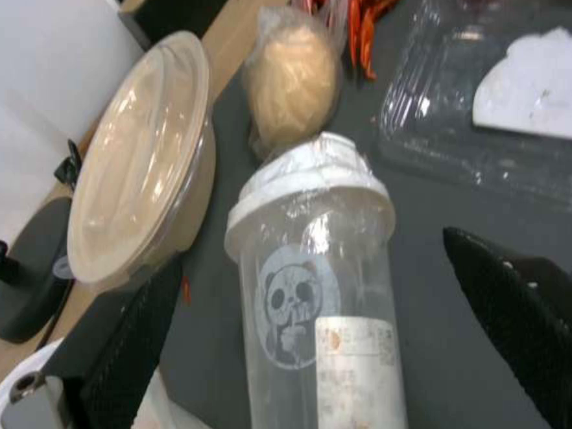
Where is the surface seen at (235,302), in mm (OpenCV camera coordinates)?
(-40, 52, 245)

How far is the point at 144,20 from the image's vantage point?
40.5 cm

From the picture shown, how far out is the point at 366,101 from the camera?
25.5 cm

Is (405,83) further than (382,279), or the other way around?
(405,83)

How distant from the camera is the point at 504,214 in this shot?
176mm

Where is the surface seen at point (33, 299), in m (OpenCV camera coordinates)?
(-0.291, 0.073, 0.355)

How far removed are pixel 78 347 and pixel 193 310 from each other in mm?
195

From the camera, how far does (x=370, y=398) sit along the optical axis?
110 millimetres

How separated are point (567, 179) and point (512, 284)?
0.123 meters

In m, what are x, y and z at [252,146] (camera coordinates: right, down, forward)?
(-0.032, -0.049, 0.303)

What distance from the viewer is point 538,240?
16.4 centimetres

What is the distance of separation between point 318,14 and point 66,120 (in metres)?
0.370

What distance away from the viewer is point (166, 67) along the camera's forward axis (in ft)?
1.020

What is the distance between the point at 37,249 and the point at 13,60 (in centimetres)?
17.7

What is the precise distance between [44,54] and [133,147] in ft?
0.672

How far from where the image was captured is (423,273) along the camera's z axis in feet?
0.608

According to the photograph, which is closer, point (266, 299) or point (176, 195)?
point (266, 299)

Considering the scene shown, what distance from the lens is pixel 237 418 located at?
20.7 cm

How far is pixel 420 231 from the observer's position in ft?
0.643

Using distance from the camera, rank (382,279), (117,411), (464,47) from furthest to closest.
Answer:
(464,47)
(382,279)
(117,411)

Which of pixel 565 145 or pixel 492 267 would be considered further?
pixel 565 145

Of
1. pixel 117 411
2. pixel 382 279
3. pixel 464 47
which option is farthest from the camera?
pixel 464 47

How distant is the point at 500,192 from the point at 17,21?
510 mm
